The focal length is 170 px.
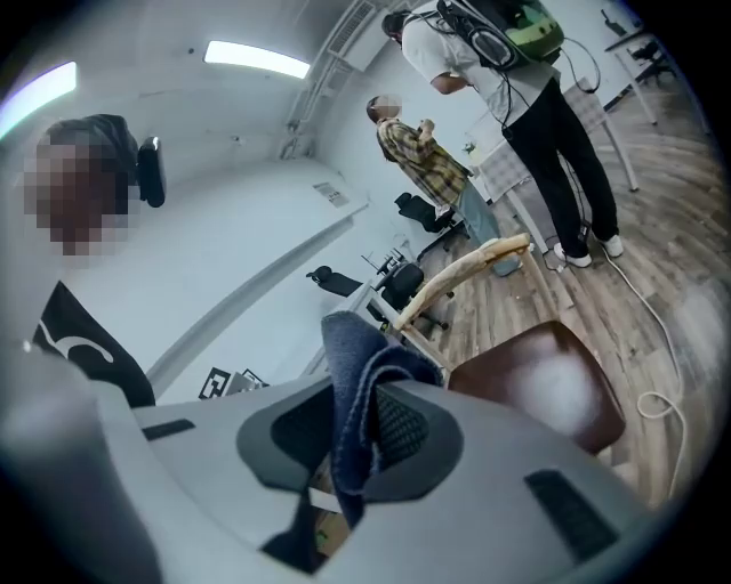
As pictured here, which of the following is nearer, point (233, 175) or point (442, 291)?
point (442, 291)

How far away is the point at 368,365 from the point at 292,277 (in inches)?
70.48

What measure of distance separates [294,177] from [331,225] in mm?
1027

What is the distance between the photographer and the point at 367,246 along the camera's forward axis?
2.545 meters

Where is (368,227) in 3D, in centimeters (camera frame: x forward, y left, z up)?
(276.3, -18.7, 108.6)

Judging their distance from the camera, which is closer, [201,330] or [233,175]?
[201,330]

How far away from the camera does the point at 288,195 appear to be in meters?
2.023

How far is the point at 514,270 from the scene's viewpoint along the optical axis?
39.15 inches

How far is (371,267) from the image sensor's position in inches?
94.75

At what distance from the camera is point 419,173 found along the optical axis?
93.5 centimetres

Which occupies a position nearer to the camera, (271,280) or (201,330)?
(201,330)

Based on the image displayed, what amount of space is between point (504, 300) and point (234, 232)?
2.315m

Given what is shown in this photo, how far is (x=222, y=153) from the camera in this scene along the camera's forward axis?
1410 millimetres

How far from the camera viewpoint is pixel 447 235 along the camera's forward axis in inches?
102.85

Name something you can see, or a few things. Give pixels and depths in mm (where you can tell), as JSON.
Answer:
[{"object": "seat", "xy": [548, 383]}, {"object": "cloth", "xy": [358, 365], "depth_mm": 87}]

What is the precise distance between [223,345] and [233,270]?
0.629 meters

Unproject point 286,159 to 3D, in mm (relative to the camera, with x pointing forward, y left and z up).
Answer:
(2317, 1167, 2210)

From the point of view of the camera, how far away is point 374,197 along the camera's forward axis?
9.494 ft
